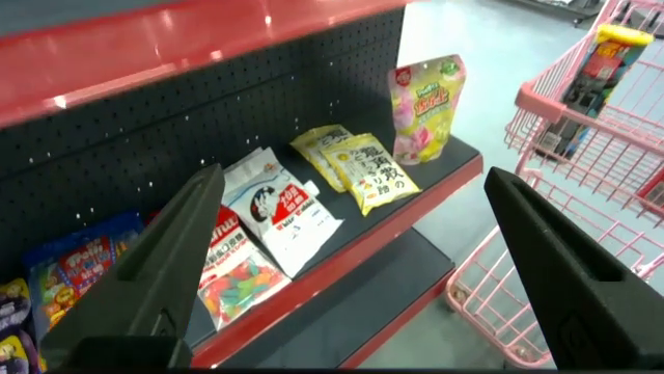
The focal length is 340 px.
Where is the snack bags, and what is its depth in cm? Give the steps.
Position in the image: (275, 207)
Opposite edges: (234, 164), (317, 251)
Size in pixels = √((317 − 234)² + (251 − 164)²) = 120 px
Physical size ≈ 21.9 cm
Depth = focal length × physical size / size in pixels = 340 × 21.9 / 120 = 62.0 cm
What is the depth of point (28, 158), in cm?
46.7
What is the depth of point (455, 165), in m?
0.713
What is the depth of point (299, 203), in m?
0.595
